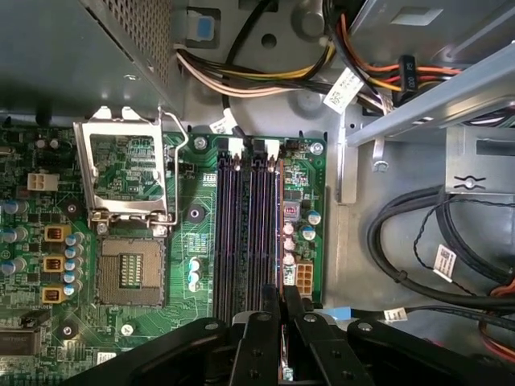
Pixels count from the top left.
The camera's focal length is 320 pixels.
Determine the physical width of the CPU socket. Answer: Close to 40 mm.
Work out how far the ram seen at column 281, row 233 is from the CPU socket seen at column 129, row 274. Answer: 95 mm
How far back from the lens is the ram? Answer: Depth: 190 mm.
